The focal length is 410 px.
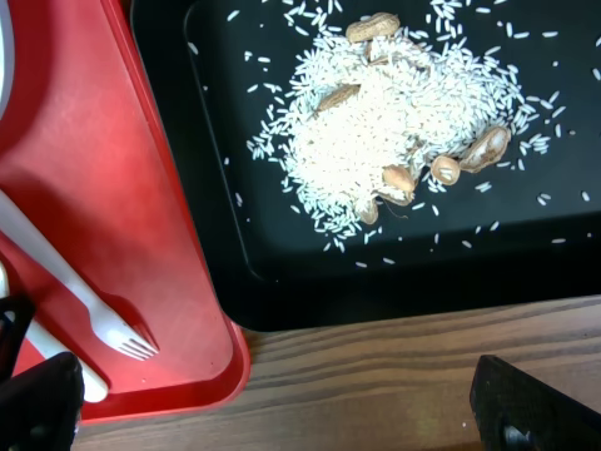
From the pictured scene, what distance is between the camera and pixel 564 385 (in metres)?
0.276

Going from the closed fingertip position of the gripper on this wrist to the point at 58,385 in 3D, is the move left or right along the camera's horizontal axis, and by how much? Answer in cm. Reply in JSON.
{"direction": "left", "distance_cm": 4.5}

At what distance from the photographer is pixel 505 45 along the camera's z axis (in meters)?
0.199

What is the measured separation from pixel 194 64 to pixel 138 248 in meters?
0.120

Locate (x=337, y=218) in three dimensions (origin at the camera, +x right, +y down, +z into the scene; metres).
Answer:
(0.021, -0.004, 0.239)

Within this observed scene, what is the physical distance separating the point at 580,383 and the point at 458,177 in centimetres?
17.0

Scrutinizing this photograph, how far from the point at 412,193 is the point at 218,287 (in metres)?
0.118

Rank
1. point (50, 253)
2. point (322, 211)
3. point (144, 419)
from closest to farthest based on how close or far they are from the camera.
point (322, 211), point (50, 253), point (144, 419)

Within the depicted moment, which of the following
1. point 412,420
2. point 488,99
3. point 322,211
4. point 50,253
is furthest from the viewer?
point 412,420

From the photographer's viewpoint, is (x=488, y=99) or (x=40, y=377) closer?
(x=40, y=377)

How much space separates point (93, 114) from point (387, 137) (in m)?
0.165

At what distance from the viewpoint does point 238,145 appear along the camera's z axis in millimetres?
228

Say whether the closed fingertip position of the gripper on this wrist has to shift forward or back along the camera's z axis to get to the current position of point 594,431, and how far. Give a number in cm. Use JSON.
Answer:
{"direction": "back", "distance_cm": 3.1}

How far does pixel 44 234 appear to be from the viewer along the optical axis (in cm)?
25.8

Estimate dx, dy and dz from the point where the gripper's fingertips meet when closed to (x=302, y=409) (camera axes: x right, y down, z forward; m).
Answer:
(0.007, 0.102, 0.207)

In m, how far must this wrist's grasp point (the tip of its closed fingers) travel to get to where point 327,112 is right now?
0.150

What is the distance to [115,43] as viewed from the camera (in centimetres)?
21.1

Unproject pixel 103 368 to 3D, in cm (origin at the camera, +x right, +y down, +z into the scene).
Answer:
(-15.1, 10.9, 30.0)

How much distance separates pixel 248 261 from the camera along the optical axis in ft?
0.836

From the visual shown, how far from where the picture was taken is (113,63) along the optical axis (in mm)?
215

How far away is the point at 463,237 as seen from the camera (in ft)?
0.781

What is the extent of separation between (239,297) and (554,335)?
19.7 centimetres

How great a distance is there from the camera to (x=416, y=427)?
0.984 ft

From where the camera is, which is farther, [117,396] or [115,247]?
[117,396]

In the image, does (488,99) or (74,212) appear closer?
(488,99)

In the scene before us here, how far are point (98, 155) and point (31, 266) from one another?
0.330 ft

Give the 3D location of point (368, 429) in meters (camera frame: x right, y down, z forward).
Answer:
(0.050, 0.151, 0.304)
